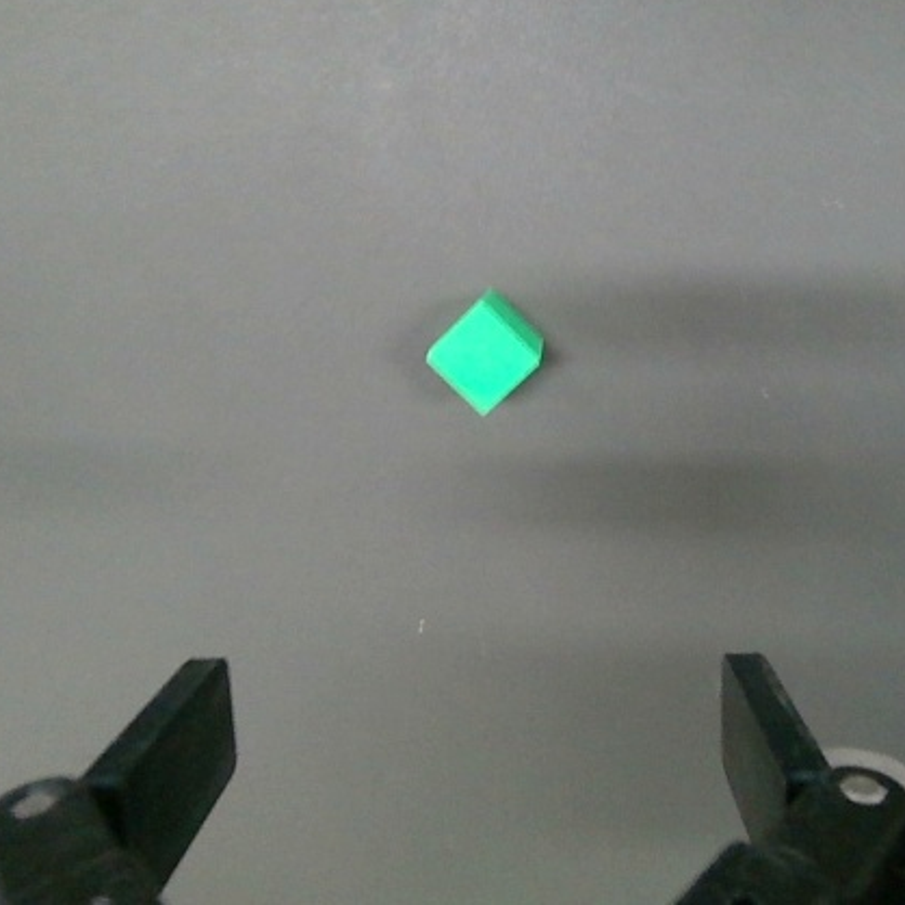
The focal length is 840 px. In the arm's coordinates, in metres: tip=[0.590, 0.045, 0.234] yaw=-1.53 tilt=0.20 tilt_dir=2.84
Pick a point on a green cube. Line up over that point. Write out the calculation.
Green cube: pixel (490, 351)
Spot straight below the gripper: (543, 391)
Error right in the image ≈ -0.020 m
Error up in the image ≈ 0.027 m
Image right, in the arm's axes = (cos(yaw), sin(yaw)) = (cos(-1.53), sin(-1.53)) = (0.041, -0.999)
Image up, in the arm's axes = (-sin(yaw), cos(yaw)) = (0.999, 0.041)
Move = error right * image right + error up * image up = -0.020 * (0.041, -0.999) + 0.027 * (0.999, 0.041) = (0.026, 0.021) m
Goal = tip + move = (0.590, 0.045) + (0.026, 0.021) = (0.616, 0.066) m
Distance to move = sqrt(0.026^2 + 0.021^2) = 0.033 m
Lined up to begin with (within 0.02 m)? 0.033 >= 0.02, so no
